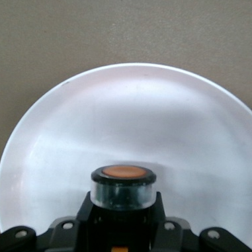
the orange switch at pixel [123, 186] distance to camera:
13.1 centimeters
the surface at [167, 145] camera distance:
16.2 centimeters
camera depth of the surface at [112, 250]:
12.9 centimeters
real distance the surface at [28, 28] to the orange switch at pixel [123, 186]:
12.5 centimeters
dist the surface at [167, 145] to the surface at [34, 135]:
8.7 centimeters
true distance the surface at [65, 143] to the surface at [112, 250]:
7.5 centimeters
the surface at [107, 120] camera depth:
16.6 centimeters
